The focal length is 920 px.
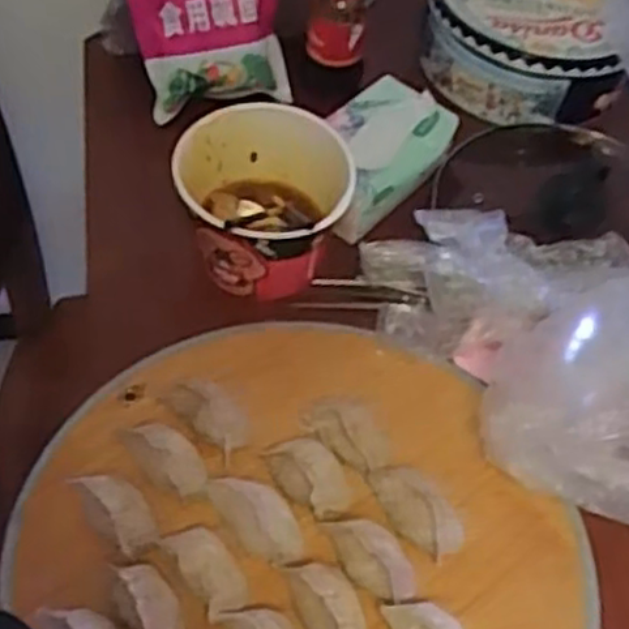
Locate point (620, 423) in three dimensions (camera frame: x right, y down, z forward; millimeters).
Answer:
(203, 72, 620)

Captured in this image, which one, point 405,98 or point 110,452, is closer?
point 110,452

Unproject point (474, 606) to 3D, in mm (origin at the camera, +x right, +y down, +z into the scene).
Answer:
(113, 206, 659)

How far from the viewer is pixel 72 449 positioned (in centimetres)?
69.3

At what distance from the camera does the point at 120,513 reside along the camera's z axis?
61.7 centimetres

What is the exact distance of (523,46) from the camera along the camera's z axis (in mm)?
890

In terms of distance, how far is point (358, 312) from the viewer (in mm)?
771

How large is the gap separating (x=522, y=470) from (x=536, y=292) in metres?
0.142

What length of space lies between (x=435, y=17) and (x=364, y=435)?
430mm

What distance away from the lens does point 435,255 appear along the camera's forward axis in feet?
2.332

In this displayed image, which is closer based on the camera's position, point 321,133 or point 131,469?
point 131,469

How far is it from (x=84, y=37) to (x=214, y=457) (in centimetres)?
46.6

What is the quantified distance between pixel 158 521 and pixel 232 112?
0.322 metres

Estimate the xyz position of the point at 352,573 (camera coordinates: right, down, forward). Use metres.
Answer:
(0.026, 0.176, 0.633)

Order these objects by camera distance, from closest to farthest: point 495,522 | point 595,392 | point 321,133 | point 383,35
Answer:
point 595,392
point 495,522
point 321,133
point 383,35

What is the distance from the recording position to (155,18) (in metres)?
0.797

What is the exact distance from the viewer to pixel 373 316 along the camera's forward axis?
0.766m

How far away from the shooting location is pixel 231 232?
68.2cm

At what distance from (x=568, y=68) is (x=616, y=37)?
60mm

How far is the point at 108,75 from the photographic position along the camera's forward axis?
0.913 meters

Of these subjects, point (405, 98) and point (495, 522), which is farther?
point (405, 98)

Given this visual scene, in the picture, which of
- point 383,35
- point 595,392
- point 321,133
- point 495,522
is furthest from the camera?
point 383,35

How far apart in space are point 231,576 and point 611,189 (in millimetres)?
505
